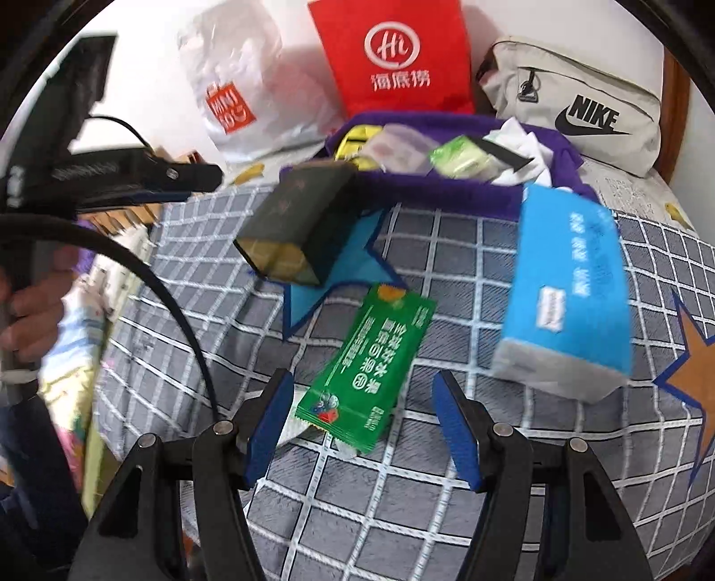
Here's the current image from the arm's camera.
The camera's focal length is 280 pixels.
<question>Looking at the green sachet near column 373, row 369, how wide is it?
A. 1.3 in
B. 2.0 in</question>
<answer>B. 2.0 in</answer>
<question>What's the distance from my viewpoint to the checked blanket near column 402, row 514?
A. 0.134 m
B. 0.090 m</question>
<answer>A. 0.134 m</answer>
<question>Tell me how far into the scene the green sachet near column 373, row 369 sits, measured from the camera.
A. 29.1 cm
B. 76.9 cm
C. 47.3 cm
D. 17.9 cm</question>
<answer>D. 17.9 cm</answer>
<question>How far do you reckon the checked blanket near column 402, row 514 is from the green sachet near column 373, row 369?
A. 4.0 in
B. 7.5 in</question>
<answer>A. 4.0 in</answer>
